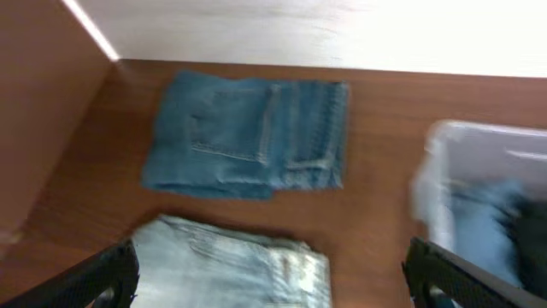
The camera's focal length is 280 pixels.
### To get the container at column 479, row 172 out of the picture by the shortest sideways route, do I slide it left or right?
right

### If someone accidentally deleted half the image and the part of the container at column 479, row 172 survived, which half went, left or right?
left

